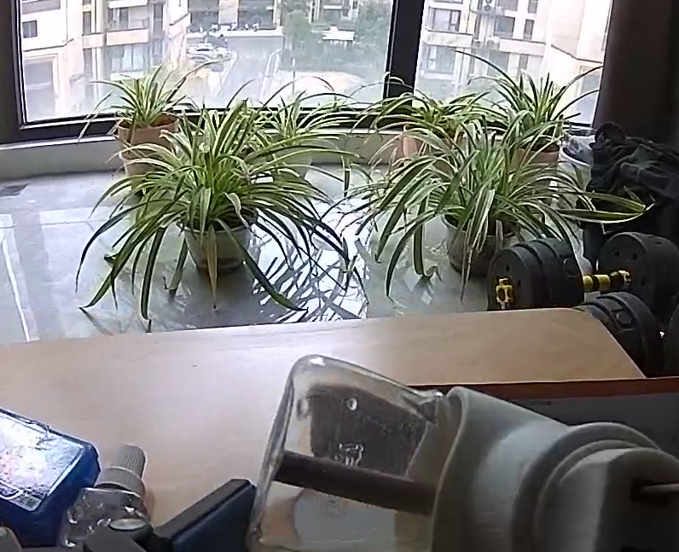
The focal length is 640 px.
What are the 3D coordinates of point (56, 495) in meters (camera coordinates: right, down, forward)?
(-0.141, 0.100, 0.274)

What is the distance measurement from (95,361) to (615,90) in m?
1.51

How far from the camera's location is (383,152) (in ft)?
5.19

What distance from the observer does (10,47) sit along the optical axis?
5.342 ft

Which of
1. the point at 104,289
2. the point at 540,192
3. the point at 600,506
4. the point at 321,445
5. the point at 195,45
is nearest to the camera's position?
the point at 600,506

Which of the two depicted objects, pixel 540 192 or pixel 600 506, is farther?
pixel 540 192

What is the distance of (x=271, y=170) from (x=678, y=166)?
2.797 feet

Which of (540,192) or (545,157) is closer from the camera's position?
(540,192)

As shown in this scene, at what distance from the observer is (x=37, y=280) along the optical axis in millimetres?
1256

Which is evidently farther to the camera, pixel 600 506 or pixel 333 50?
pixel 333 50

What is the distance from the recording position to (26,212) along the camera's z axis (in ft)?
5.07

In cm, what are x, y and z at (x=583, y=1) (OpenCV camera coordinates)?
(69.6, -85.5, 171.2)

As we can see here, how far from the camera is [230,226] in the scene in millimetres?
1194

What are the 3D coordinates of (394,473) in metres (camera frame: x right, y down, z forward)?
(0.010, 0.038, 0.119)

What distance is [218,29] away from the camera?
1.71m

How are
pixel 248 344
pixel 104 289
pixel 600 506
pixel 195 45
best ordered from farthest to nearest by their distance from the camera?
pixel 195 45 > pixel 104 289 > pixel 248 344 > pixel 600 506

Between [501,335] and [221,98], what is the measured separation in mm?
1545

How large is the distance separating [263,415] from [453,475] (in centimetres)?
27.5

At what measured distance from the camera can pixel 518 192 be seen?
1213 mm

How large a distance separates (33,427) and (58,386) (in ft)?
0.27

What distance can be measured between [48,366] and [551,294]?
81.0 cm

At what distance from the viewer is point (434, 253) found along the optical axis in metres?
1.22

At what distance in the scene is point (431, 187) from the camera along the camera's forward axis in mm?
1144
